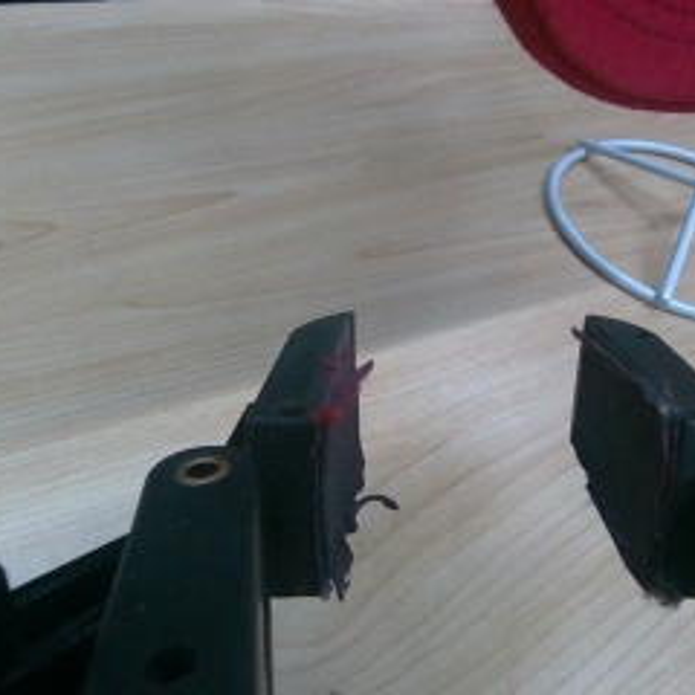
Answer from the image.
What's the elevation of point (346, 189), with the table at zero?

around 0 mm

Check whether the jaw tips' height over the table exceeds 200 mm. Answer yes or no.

no

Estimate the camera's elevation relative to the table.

around 175 mm

